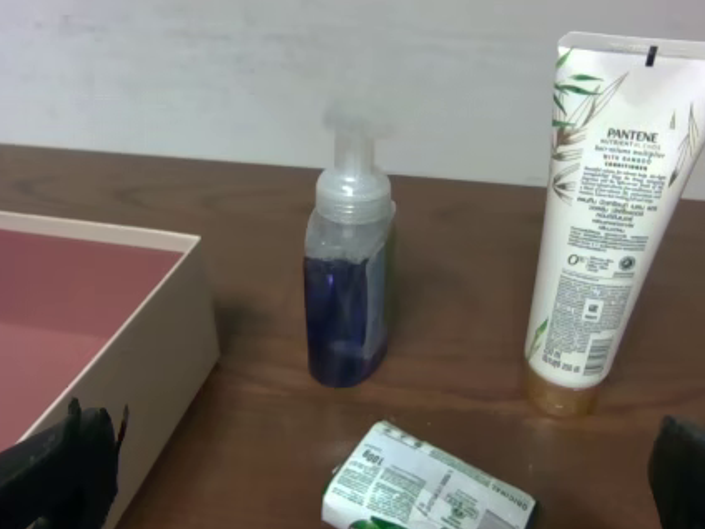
the point at (92, 203) depth: 21 inches
the point at (670, 27) or the point at (195, 433) farther away: The point at (670, 27)
Euclidean the point at (175, 79)–the point at (92, 203): 7 inches
the point at (670, 27) ↔ the point at (587, 386) distance: 15 inches
foreground pick, the point at (659, 24) vs the point at (175, 260): The point at (175, 260)
the point at (587, 386) camera distance: 12 inches
